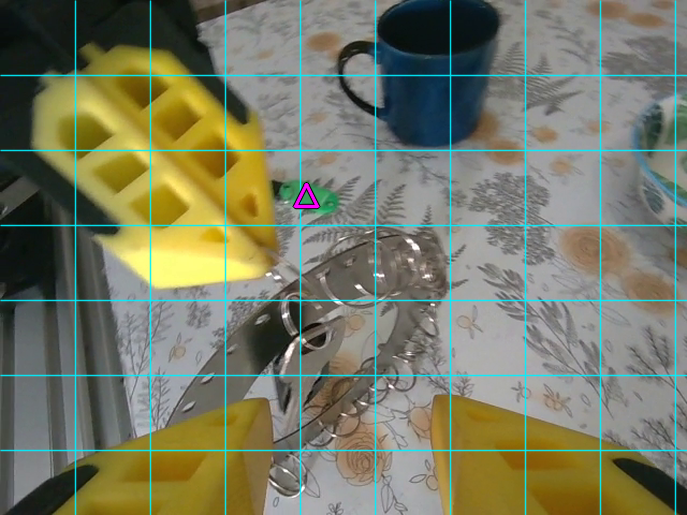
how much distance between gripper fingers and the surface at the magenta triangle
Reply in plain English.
9.8 inches.
